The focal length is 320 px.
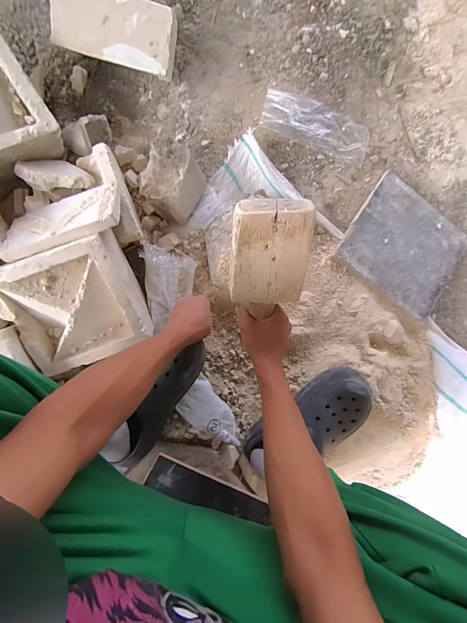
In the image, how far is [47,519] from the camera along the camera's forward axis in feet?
0.913

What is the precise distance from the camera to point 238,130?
2.215 ft

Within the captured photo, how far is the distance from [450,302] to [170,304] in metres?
0.623

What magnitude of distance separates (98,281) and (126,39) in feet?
1.397

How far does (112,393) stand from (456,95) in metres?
0.923

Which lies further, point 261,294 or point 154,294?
point 154,294

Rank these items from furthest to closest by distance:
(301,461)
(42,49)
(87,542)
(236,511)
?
(42,49)
(236,511)
(301,461)
(87,542)

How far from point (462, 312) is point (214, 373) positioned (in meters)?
0.575

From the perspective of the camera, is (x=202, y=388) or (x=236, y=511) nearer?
(x=236, y=511)

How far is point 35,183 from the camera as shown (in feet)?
1.758

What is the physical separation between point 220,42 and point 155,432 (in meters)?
0.786

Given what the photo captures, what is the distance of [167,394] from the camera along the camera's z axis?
0.550 metres

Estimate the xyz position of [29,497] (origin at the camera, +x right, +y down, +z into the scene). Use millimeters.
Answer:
(-148, 134, 232)

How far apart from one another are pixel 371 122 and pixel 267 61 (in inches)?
10.15

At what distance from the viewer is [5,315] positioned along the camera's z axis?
0.510 metres

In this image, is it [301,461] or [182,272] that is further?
[182,272]

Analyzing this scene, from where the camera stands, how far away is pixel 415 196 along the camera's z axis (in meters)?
0.701

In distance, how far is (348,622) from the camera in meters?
0.258

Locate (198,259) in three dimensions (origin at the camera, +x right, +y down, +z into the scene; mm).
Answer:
(-70, -105, 645)

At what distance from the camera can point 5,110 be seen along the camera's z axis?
518 millimetres

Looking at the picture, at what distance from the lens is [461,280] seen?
729 mm

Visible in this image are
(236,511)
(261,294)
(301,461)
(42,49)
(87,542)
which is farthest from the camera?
(42,49)

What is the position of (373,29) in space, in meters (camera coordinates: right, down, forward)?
(0.297, -0.598, 0.679)
